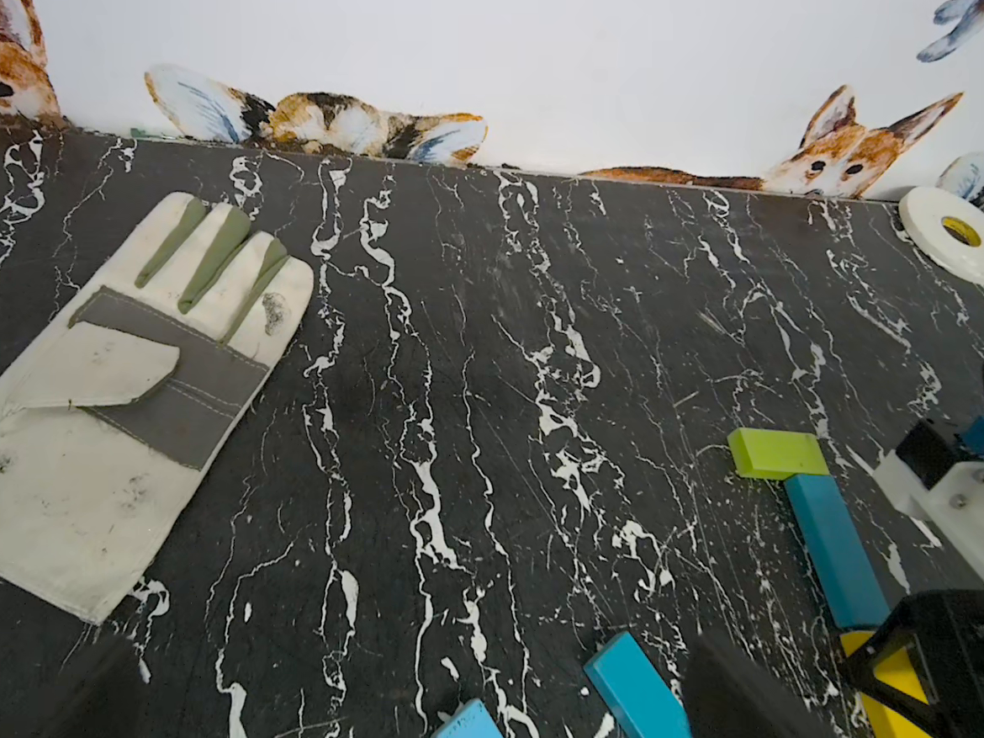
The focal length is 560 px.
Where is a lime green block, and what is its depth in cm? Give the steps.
Location: (776, 452)
Opposite edges: (730, 452), (824, 459)
Apparent span = √((824 − 730)² + (459 − 452)²) = 94 px
True span ≈ 6.7 cm
Depth = focal length × true span / apparent span = 560 × 6.7 / 94 = 39.9 cm
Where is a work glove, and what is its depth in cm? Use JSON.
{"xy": [112, 411], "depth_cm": 32.9}
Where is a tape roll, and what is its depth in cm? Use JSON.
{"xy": [958, 247], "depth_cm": 57.2}
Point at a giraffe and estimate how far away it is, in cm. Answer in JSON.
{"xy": [839, 552], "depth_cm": 36.2}
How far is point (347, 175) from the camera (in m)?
0.479
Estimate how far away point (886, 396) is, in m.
0.461
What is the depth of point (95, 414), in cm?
32.6
